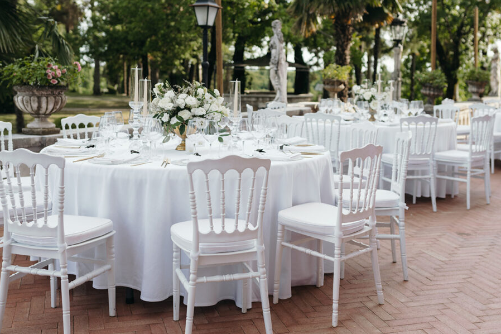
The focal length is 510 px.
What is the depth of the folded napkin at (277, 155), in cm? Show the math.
Opposite edges: (252, 154), (302, 157)
Real size ≈ 36.2 cm
Size in the image = √((302 − 252)² + (157 − 154)²) = 50 px
Distance from the camera = focal length × real size / size in the image = 510 × 36.2 / 50 = 369.2 cm
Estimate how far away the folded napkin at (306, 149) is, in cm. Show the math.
Opposite edges: (282, 149), (325, 149)
Real size ≈ 34.5 cm
Size in the image = 325 − 282 = 43 px
Distance from the camera = focal length × real size / size in the image = 510 × 34.5 / 43 = 409.2 cm
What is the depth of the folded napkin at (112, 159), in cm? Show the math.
Opposite edges: (90, 160), (137, 158)
Real size ≈ 32.2 cm
Size in the image = √((137 − 90)² + (160 − 158)²) = 47 px
Distance from the camera = focal length × real size / size in the image = 510 × 32.2 / 47 = 349.4 cm
